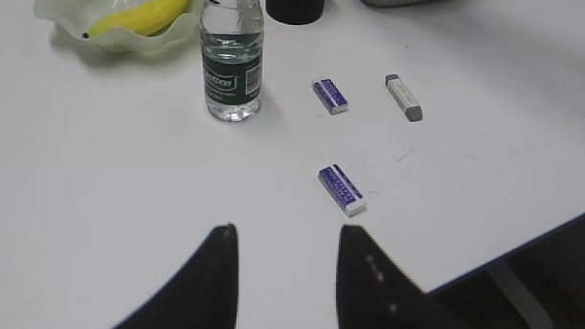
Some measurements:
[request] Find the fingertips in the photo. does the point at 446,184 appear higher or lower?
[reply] Higher
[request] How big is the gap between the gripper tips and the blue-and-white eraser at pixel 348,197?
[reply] About 30.6 cm
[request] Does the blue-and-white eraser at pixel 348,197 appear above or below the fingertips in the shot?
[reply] Above
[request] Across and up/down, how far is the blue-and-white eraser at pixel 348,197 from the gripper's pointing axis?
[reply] 6.0 cm to the right / 13.2 cm down
